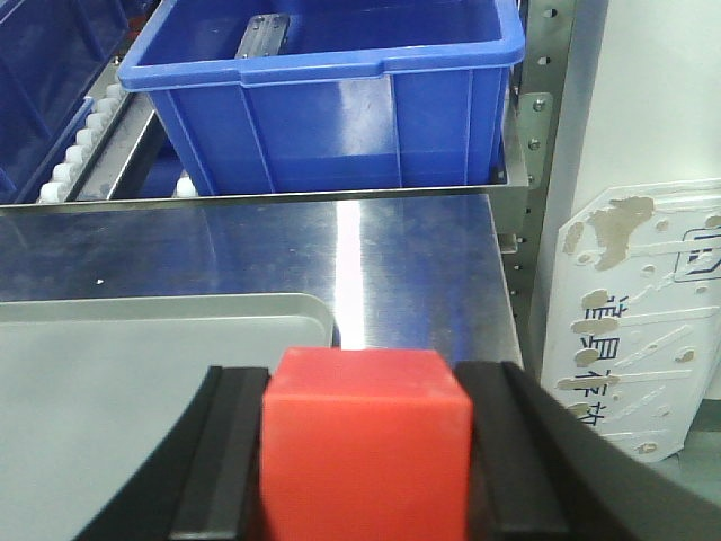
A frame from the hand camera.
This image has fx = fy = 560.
**Question:** The steel table near 281,248 to the shelf near 338,197, how far? (in centimeters)
**Answer:** 7.9

**Question:** i need the depth for the shelf near 338,197
(in centimeters)
**Answer:** 53.1

**Question:** The large blue tub near 327,100: how much farther than the red block near 362,451? (in centimeters)
**Answer:** 40.9

**Question:** Which of the point at 429,265 and the white printed sheet near 642,328 is at the greater distance from the camera?
**Answer:** white printed sheet near 642,328

**Question:** What's the camera depth reading for the steel table near 281,248? (in centimeters)
**Answer:** 49.4

**Question:** Of the point at 563,49 and the point at 701,414, which one is farther from the camera?
**Answer:** point at 701,414

